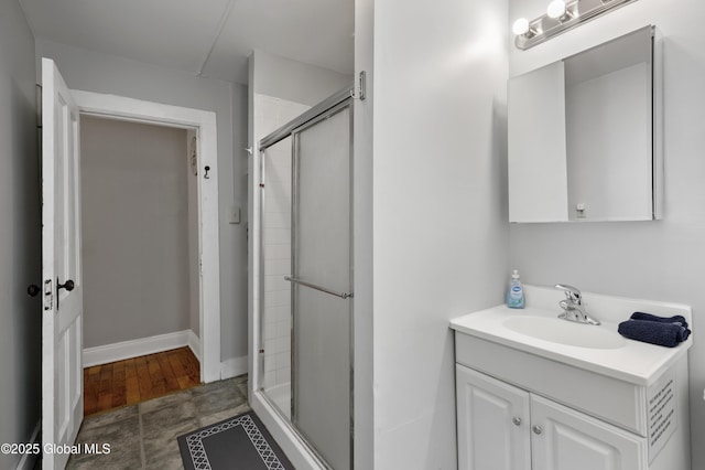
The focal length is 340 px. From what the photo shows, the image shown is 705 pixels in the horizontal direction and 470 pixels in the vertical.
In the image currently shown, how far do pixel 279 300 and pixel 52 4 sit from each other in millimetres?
2065

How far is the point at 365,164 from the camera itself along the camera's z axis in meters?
1.21

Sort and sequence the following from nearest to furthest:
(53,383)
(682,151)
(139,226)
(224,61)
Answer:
(682,151) → (53,383) → (224,61) → (139,226)

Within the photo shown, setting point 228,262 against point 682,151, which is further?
point 228,262

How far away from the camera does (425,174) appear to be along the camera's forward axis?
1314mm

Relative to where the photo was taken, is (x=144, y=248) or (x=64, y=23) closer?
(x=64, y=23)

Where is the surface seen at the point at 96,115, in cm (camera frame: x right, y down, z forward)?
(-173, -81, 227)

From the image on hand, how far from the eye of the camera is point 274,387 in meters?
2.26

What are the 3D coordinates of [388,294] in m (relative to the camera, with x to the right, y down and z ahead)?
(0.13, 0.21, 1.20)

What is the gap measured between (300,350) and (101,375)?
208cm

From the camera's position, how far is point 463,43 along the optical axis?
146 cm

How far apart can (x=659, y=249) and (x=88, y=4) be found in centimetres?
293

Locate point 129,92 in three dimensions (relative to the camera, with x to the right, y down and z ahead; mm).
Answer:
(-1566, -1002, 2363)

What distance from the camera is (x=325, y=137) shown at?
167 cm

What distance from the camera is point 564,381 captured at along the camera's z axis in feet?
3.47

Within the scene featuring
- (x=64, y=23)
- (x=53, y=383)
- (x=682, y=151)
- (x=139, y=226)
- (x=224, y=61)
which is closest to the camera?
(x=682, y=151)

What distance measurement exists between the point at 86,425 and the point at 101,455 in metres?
0.40

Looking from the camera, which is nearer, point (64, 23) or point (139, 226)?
point (64, 23)

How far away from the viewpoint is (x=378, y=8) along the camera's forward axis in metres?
1.17

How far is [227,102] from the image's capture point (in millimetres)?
2748

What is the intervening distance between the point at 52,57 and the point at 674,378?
3523 mm

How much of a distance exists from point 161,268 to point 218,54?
2122 mm

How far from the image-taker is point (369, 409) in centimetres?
119
